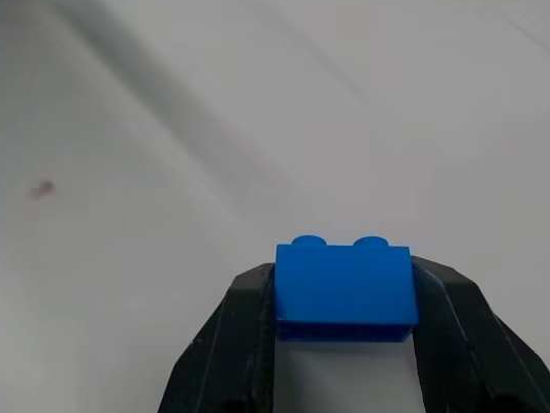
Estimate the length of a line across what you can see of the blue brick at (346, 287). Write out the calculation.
True size: about 2.1 cm
Endpoints: (346, 245), (346, 341)
Size in the image = 341 - 245 = 96 px
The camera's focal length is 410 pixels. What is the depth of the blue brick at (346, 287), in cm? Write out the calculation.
Distance from the camera = focal length * true size / size in the image = 410 * 2.1 / 96 = 9.0 cm
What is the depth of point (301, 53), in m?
0.17
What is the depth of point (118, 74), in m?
0.15
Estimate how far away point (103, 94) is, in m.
0.15
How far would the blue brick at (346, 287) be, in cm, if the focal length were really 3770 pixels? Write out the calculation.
Distance from the camera = focal length * true size / size in the image = 3770 * 2.1 / 96 = 82.5 cm
